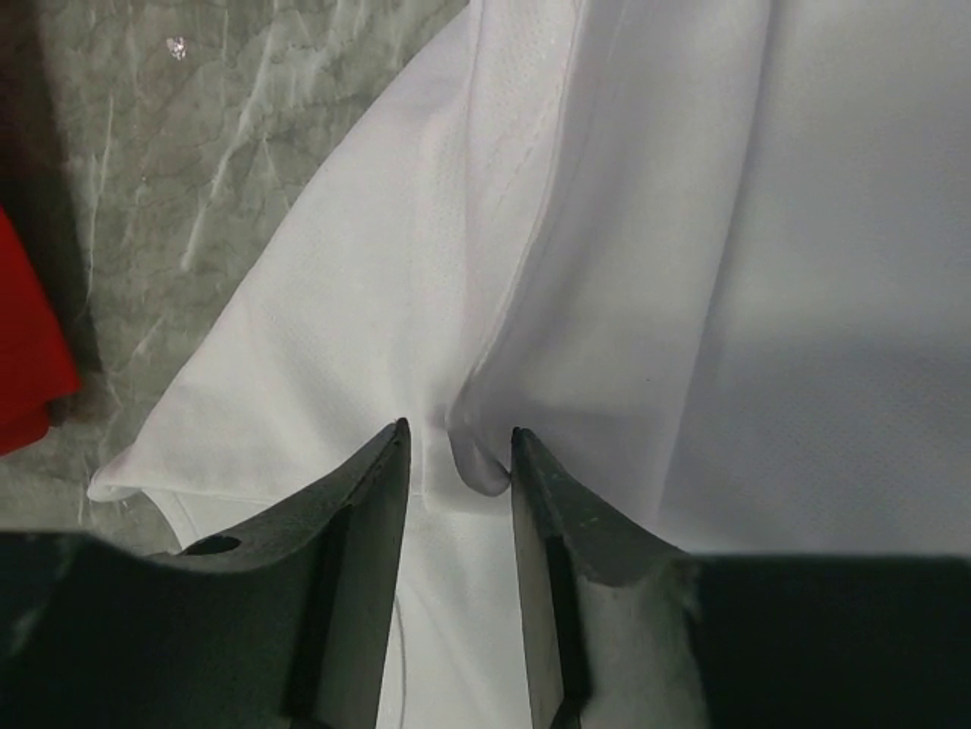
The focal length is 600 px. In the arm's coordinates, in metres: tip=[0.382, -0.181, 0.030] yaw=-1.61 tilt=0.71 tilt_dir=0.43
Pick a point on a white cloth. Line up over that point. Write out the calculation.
White cloth: pixel (604, 208)
Spot straight below the gripper: (459, 439)
Error right in the image ≈ 0.032 m
Error up in the image ≈ 0.056 m
Image right, in the arm's axes = (cos(yaw), sin(yaw)) = (cos(-1.61), sin(-1.61)) = (-0.039, -0.999)
Image up, in the arm's axes = (-sin(yaw), cos(yaw)) = (0.999, -0.039)
Move = error right · image right + error up · image up = 0.032 · (-0.039, -0.999) + 0.056 · (0.999, -0.039) = (0.055, -0.034) m
New position = tip + move = (0.382, -0.181) + (0.055, -0.034) = (0.437, -0.215) m
Length of the move = √(0.055² + (-0.034)²) = 0.065 m
Lined up before moving (within 0.02 m)? 0.065 ≥ 0.02, so no
